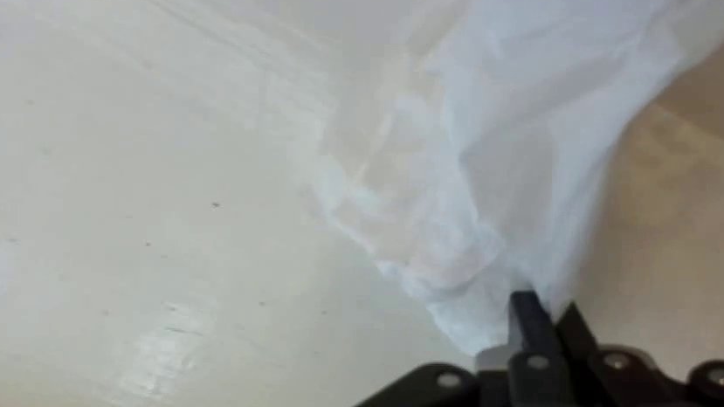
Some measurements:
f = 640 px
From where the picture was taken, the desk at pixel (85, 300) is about 20.5 cm away.
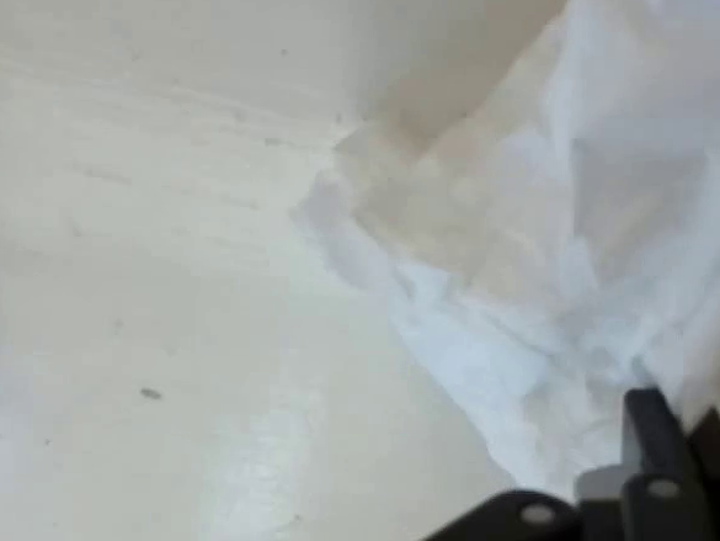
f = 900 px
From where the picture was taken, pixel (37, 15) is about 22.8 cm away.
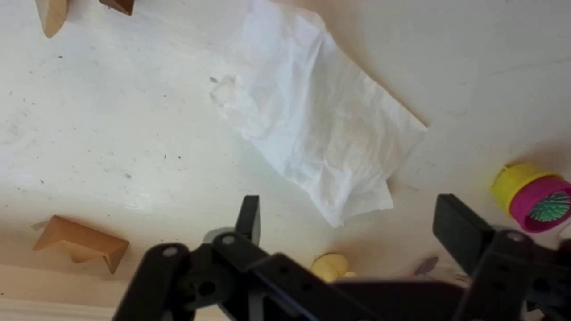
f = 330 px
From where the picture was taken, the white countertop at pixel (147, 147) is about 25.1 cm away.
